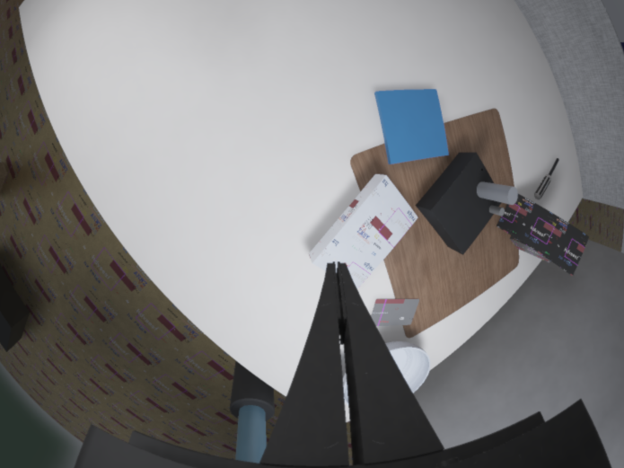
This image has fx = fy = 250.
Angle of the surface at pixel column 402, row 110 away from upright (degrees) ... 90
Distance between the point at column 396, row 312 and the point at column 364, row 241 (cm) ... 15.6
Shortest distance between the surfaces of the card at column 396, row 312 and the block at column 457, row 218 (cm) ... 10.2
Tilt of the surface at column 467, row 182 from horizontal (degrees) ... 0
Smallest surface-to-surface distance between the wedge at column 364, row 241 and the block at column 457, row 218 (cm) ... 0.9
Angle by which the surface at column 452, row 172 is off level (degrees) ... 90
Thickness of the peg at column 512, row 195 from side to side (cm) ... 2.4
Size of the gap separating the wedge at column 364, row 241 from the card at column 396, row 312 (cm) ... 4.0
